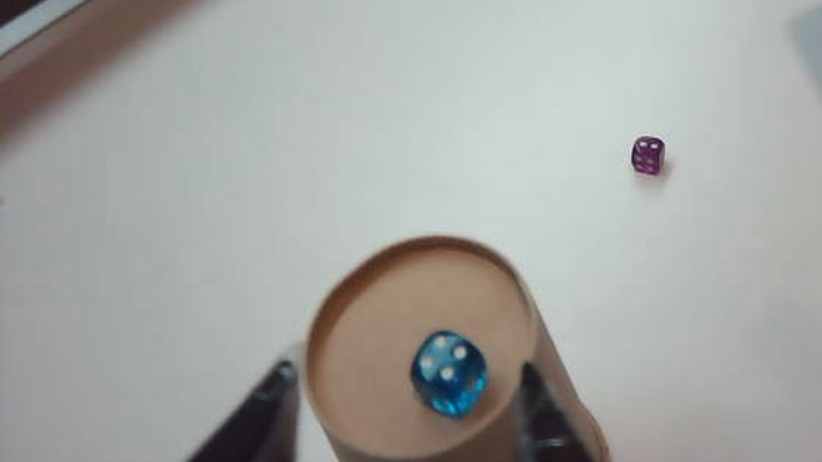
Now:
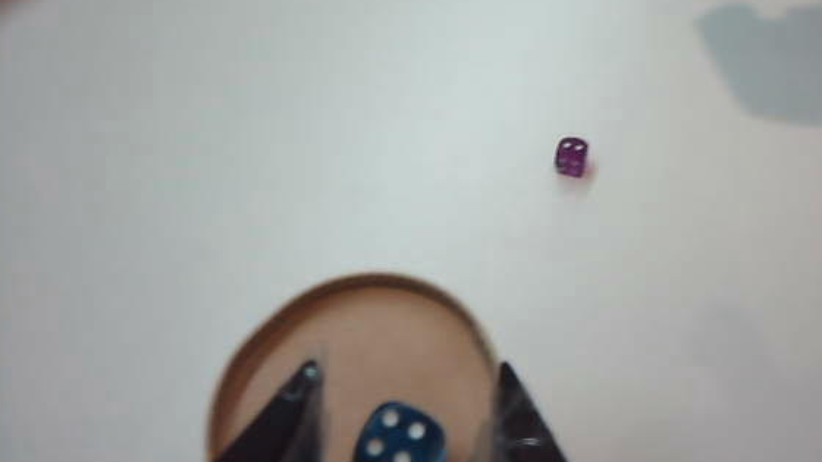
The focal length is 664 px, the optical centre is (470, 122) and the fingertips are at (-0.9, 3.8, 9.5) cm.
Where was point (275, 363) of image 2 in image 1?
[359, 304]
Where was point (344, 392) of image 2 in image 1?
[410, 329]
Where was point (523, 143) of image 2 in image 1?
[603, 142]
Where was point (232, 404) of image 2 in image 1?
[325, 335]
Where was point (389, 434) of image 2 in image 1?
[438, 354]
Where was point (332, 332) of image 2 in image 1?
[404, 282]
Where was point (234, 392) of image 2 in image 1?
[326, 325]
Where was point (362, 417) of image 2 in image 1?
[420, 343]
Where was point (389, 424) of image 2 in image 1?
[439, 346]
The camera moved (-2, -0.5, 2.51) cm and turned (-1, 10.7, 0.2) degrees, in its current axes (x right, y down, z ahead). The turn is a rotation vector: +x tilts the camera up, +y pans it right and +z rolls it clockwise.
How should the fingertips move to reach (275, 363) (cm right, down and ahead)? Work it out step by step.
Match in image 1: (359, 304)
Lens distortion: small
Without the rotation = (359, 304) rotated by (1, -10.7, -0.2) degrees = (227, 301)
Disparity in y = 301 - 363 = -62 px
Pixels from centre = 301 - 122 = 179 px
Depth = (focal length * move down - pixels from centre * move ahead) / disparity = (664 * (-0.5) - 179 * 2.51) / (-62) = (-332 - 449.29) / (-62) = -781.29 / (-62) = 12.6 cm
Right of the camera = (x - centre x) * depth / focal length = (275 - 470) * 12.6 / 664 = -3.7 cm
Down from the camera = (y - centre y) * depth / focal length = (363 - 122) * 12.6 / 664 = 4.6 cm
Offset = (right, down, depth) - fingertips = (-3.7, 4.6, 12.6) - (-0.9, 3.8, 9.5) = (-2.8, 0.8, 3.1) cm
Would the fingertips close on that exact spot? no
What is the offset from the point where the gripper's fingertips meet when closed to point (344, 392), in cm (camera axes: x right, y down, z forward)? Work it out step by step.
Match in image 1: (410, 329)
Lens distortion: small
Without the rotation = (410, 329) rotated by (1, -10.7, -0.2) degrees = (283, 324)
Disparity in y = 324 - 392 = -68 px
Pixels from centre = 324 - 122 = 202 px
Depth = (focal length * move down - pixels from centre * move ahead) / disparity = (664 * (-0.5) - 202 * 2.51) / (-68) = (-332 - 507.02) / (-68) = -839.02 / (-68) = 12.3 cm
Right of the camera = (x - centre x) * depth / focal length = (344 - 470) * 12.3 / 664 = -2.3 cm
Down from the camera = (y - centre y) * depth / focal length = (392 - 122) * 12.3 / 664 = 5.0 cm
Offset = (right, down, depth) - fingertips = (-2.3, 5.0, 12.3) - (-0.9, 3.8, 9.5) = (-1.4, 1.2, 2.8) cm
Would the fingertips close on that exact spot? no
